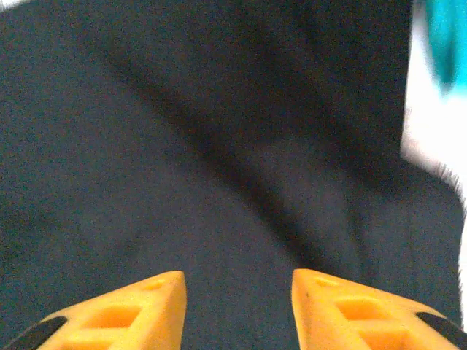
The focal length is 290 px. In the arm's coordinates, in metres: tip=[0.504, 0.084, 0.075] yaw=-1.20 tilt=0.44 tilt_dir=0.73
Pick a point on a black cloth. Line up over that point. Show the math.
Black cloth: pixel (213, 140)
Spot straight below the gripper: (255, 240)
Gap right in the image ≈ -0.021 m
Gap up in the image ≈ 0.052 m
Image right, in the arm's axes = (cos(yaw), sin(yaw)) = (cos(-1.20), sin(-1.20)) = (0.362, -0.932)
Image up, in the arm's axes = (-sin(yaw), cos(yaw)) = (0.932, 0.362)
Move = gap right × image right + gap up × image up = -0.021 × (0.362, -0.932) + 0.052 × (0.932, 0.362) = (0.041, 0.038) m
Target = tip + move = (0.504, 0.084) + (0.041, 0.038) = (0.545, 0.122) m
Distance to move = √(0.041² + 0.038²) = 0.056 m
Lined up before the move (within 0.02 m)? 0.056 ≥ 0.02, so no
